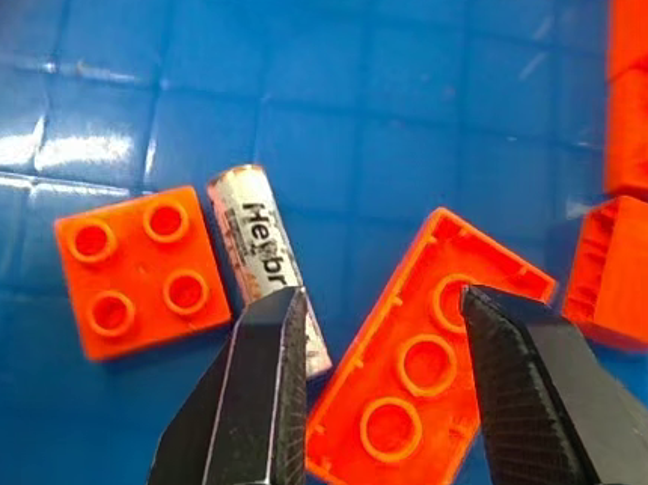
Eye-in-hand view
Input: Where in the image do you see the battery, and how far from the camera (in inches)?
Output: x=268, y=262, 5.0 inches
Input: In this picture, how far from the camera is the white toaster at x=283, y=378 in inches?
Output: no white toaster visible
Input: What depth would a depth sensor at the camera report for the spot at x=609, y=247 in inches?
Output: 5.6
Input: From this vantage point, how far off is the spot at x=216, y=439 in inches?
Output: 2.6
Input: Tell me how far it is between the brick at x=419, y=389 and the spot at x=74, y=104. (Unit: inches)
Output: 4.2
